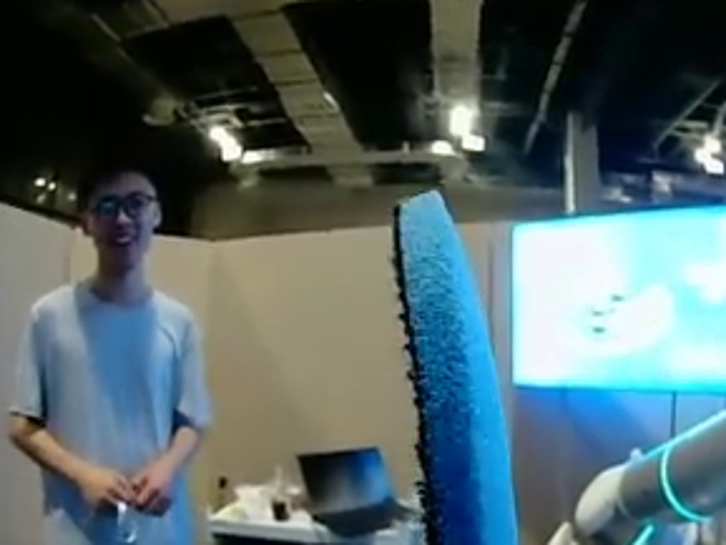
The distance from the camera to the point at (109, 475) is 96 cm.
Relative to the camera, the point at (546, 184) sits at a depth of 634 cm.
From where the picture was taken, the point at (275, 420) is about 257 cm away.
Of the point at (616, 528) and the point at (541, 53), the shallower in depth is the point at (616, 528).
The actual distance between the point at (541, 53) and the point at (257, 244) is close to 343 cm.
The point at (109, 475) lies at a distance from the point at (616, 528) of about 95 cm.
The distance between the camera and the point at (257, 244) comes out to 277 cm.
